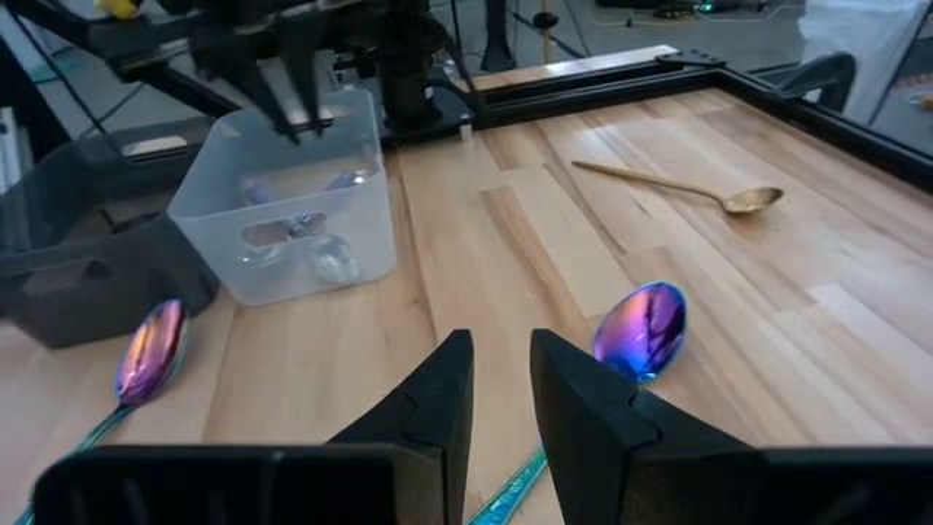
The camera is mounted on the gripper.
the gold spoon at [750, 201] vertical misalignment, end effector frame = Down: 2.8 cm
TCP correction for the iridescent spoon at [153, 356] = Left: 20.1 cm, then down: 9.8 cm
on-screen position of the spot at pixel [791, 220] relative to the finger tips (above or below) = Above
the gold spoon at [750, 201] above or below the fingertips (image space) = Above
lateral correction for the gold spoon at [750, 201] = Right: 21.4 cm
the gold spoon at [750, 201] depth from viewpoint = 36.9 cm
